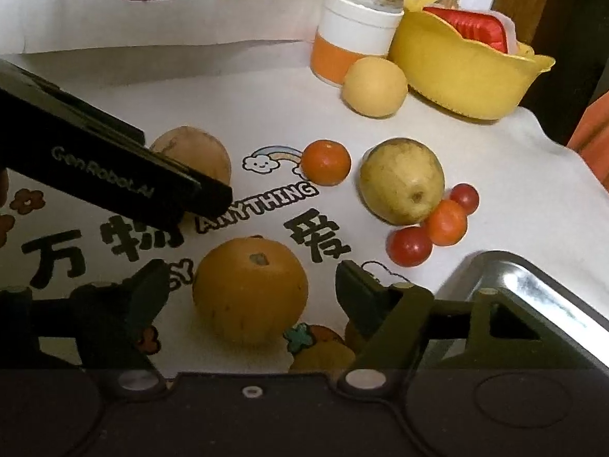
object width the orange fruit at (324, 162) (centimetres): 3.3
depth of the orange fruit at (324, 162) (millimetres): 247
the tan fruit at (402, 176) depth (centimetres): 20.8
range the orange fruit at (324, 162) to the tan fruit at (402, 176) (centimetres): 5.5
